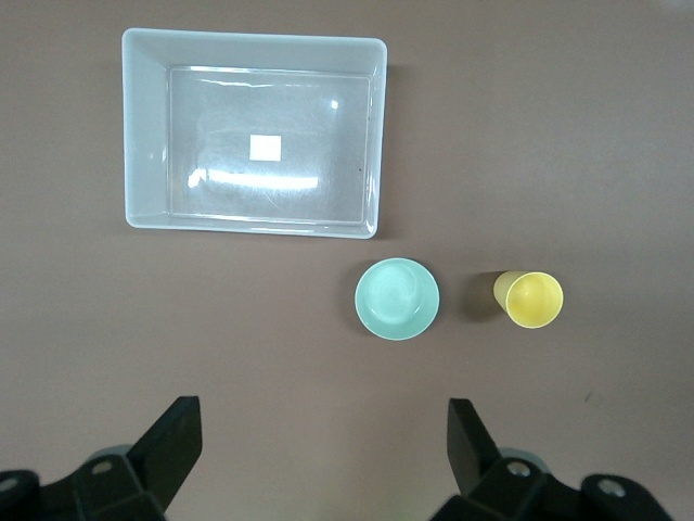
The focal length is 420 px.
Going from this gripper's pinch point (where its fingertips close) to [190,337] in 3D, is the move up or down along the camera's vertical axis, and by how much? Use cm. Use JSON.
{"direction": "down", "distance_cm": 5.0}

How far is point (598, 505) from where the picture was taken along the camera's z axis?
9.0 cm

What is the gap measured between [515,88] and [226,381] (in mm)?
619

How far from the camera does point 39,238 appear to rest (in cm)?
63.3

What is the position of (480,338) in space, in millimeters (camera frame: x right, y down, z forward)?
(202, 113, 651)

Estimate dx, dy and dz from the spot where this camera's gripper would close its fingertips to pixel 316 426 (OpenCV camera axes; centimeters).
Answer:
(-4.5, 19.5, 50.8)

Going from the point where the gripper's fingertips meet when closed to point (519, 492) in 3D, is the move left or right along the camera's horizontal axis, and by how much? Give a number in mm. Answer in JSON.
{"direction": "right", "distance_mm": 49}

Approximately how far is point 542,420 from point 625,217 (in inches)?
13.36

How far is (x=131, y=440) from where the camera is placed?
67.7 centimetres

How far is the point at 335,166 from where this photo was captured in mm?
616

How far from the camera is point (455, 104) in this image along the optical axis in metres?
0.603

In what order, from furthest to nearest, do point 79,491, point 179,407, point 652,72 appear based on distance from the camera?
point 652,72
point 179,407
point 79,491

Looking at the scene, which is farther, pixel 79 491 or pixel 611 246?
pixel 611 246

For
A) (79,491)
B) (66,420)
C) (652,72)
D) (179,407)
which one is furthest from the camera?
(66,420)

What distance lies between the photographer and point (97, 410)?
0.671 m

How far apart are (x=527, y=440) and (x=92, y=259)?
74.0 centimetres

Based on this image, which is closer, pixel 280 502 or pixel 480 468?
pixel 480 468

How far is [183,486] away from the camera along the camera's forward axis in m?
0.688

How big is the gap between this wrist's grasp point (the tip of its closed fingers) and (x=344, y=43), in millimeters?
474

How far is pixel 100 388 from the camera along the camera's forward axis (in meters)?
0.666

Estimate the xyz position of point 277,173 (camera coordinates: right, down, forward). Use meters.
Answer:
(-0.108, -0.135, 0.618)

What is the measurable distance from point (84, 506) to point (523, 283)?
60.8 centimetres

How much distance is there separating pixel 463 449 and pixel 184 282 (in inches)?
23.22

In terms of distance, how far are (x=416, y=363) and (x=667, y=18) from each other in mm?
606

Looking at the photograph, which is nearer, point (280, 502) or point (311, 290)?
point (311, 290)

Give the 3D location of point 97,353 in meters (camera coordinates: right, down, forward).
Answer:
(-0.400, 0.139, 0.657)

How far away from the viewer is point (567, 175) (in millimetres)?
616
